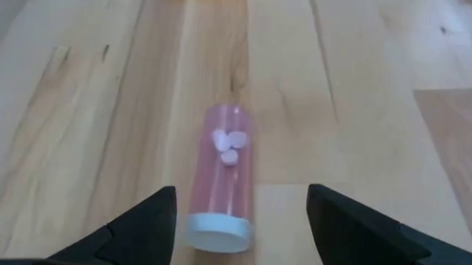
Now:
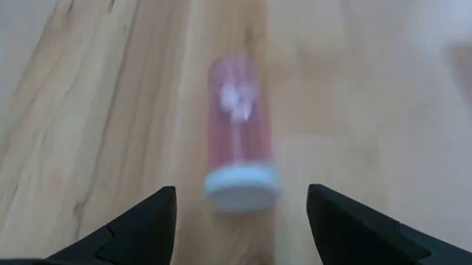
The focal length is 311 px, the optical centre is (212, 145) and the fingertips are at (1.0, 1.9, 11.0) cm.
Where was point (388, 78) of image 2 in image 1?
[365, 126]
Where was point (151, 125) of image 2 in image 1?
[140, 173]
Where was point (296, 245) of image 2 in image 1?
out of view
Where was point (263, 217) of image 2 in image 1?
[243, 264]
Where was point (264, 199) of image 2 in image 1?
[244, 248]
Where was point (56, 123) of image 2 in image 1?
[50, 174]
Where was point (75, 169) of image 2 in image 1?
[67, 218]
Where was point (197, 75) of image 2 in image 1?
[184, 121]
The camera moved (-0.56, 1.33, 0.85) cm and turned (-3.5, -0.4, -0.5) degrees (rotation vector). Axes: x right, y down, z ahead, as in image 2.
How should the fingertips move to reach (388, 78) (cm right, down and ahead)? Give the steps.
In image 1: (365, 126)
Lens distortion: small
Without the rotation = (365, 126) rotated by (3.5, 0.4, 0.5) degrees = (369, 108)
Shift in y = 108 - 78 = 30 px
Pixels from centre = 108 - 145 = -37 px
Depth = (focal length × move down - pixels from centre × move ahead) / shift = (311 × 1.33 - (-37) × 0.85) / 30 = (413.63 - (-31.45)) / 30 = 445.08 / 30 = 14.8 cm
Right of the camera = (x - centre x) × depth / focal length = (388 - 212) × 14.8 / 311 = 8.4 cm
Down from the camera = (y - centre y) × depth / focal length = (78 - 145) × 14.8 / 311 = -3.2 cm
Offset = (right, down, depth) - fingertips = (8.4, -3.2, 14.8) - (1.0, 1.9, 11.0) = (7.4, -5.1, 3.8) cm
Would the fingertips close on that exact spot? no
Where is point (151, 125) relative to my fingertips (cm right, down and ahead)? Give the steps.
In image 1: (140, 173)
Lens distortion: small
Without the rotation = (140, 173) rotated by (3.5, 0.4, 0.5) degrees = (142, 153)
Shift in y = 153 - 125 = 28 px
Pixels from centre = 153 - 145 = 8 px
Depth = (focal length × move down - pixels from centre × move ahead) / shift = (311 × 1.33 - 8 × 0.85) / 28 = (413.63 - 6.8) / 28 = 406.83 / 28 = 14.5 cm
Right of the camera = (x - centre x) × depth / focal length = (151 - 212) × 14.5 / 311 = -2.8 cm
Down from the camera = (y - centre y) × depth / focal length = (125 - 145) × 14.5 / 311 = -0.9 cm
Offset = (right, down, depth) - fingertips = (-2.8, -0.9, 14.5) - (1.0, 1.9, 11.0) = (-3.8, -2.8, 3.5) cm
Would the fingertips close on that exact spot? no
